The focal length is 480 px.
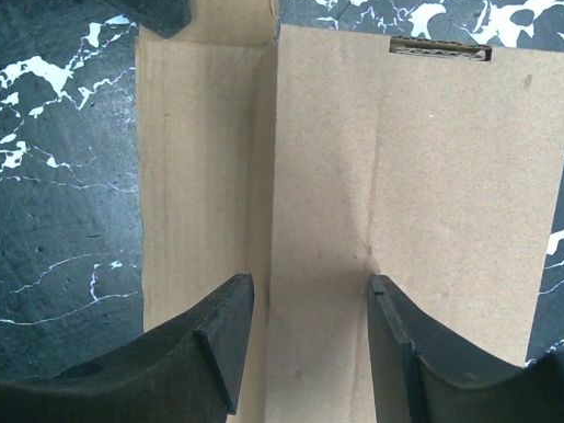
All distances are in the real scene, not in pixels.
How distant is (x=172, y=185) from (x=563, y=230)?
0.168m

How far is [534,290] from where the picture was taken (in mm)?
147

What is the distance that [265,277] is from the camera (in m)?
0.150

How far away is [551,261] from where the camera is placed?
202mm

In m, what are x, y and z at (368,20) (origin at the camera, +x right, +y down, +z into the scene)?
(0.032, -0.071, 0.176)

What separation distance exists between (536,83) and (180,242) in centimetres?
13.8

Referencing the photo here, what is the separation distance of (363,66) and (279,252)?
59 millimetres

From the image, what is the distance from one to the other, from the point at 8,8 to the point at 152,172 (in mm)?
70

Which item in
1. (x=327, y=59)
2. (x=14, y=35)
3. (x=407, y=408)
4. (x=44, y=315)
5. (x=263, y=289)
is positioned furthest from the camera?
(x=44, y=315)

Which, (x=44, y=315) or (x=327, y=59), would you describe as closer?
(x=327, y=59)

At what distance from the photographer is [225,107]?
179mm

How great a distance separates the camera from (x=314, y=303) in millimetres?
148

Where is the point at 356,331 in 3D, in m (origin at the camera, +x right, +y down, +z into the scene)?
(0.024, 0.039, 0.150)

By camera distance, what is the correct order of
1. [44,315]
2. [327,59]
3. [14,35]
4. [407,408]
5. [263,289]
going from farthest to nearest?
[44,315], [14,35], [263,289], [327,59], [407,408]

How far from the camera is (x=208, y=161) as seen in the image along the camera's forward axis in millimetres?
184

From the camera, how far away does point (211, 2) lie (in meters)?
0.172

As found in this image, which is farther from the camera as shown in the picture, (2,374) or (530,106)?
(2,374)

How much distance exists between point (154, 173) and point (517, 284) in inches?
5.33

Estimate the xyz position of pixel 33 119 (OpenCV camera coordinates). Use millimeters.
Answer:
(-88, -32, 180)

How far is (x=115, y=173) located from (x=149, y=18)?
6.0 cm

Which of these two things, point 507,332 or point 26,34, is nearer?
point 507,332

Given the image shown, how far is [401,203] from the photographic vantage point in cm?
14.1

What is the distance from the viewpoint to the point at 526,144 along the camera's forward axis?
5.38 inches
